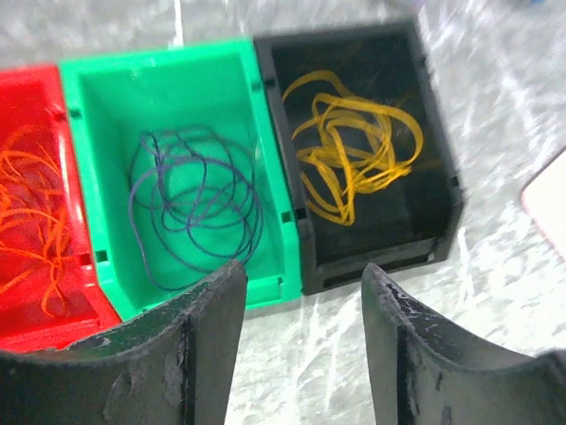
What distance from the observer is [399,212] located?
0.349 meters

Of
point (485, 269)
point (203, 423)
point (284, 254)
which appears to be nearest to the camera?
point (203, 423)

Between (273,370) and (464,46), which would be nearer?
(273,370)

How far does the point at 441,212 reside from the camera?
0.294 meters

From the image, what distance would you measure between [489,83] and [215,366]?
0.384 meters

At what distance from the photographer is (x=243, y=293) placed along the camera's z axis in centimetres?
14.2

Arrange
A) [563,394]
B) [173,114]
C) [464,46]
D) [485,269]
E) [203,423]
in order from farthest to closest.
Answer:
1. [464,46]
2. [485,269]
3. [173,114]
4. [203,423]
5. [563,394]

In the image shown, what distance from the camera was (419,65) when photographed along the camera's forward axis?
0.939ft

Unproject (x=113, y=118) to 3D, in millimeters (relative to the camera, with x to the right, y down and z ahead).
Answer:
(-120, -67, 303)

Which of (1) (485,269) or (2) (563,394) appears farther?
(1) (485,269)

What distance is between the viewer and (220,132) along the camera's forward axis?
34.0cm

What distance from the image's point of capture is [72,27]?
0.350m

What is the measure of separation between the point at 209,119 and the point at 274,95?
7.7cm

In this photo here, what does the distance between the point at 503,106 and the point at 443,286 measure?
0.184m

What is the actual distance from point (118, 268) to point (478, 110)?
333mm

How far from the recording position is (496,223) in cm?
35.8

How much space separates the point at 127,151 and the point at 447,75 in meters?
0.290

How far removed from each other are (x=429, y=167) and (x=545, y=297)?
0.181m

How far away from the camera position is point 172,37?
0.356 m

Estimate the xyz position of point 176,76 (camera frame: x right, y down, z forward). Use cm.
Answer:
(-6.9, -9.0, 27.9)

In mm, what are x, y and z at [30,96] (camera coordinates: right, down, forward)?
(-158, -73, 273)

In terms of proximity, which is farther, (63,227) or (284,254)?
(63,227)

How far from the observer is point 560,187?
36.6 centimetres
